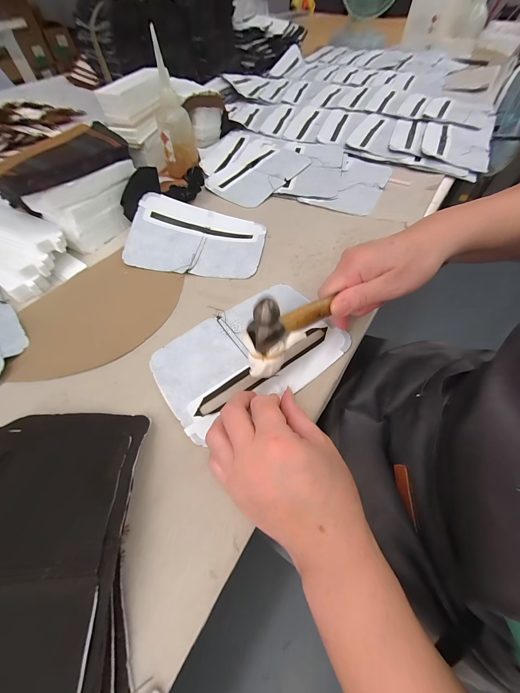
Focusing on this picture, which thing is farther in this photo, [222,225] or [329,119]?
[329,119]

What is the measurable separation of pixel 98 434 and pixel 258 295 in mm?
224

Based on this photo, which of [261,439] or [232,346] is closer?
[261,439]

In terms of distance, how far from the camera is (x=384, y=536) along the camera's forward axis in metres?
0.29

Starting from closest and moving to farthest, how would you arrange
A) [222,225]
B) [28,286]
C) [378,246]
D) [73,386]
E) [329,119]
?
1. [378,246]
2. [73,386]
3. [28,286]
4. [222,225]
5. [329,119]

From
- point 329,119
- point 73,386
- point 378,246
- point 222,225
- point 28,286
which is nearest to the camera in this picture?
point 378,246

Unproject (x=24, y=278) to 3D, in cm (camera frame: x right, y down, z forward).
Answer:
(-29.9, -8.6, 32.2)

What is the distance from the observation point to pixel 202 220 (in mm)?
400

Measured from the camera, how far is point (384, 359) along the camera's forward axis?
1.418 ft

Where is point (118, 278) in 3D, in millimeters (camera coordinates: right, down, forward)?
(-192, -92, 345)

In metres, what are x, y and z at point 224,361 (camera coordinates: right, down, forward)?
(-0.038, 0.016, 0.271)

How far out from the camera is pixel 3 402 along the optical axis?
25.5 centimetres

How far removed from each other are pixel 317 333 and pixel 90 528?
25.2cm

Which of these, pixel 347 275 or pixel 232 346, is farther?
pixel 232 346

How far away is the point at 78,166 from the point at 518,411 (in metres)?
0.53

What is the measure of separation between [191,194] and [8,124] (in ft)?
1.75

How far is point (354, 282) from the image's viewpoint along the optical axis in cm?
23.5

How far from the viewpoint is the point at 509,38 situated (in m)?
1.36

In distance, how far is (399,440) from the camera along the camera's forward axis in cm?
33.0

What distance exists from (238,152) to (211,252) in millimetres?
311

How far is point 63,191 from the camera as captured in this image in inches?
12.78

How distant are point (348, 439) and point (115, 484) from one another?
11.31 inches

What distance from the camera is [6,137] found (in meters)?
0.57
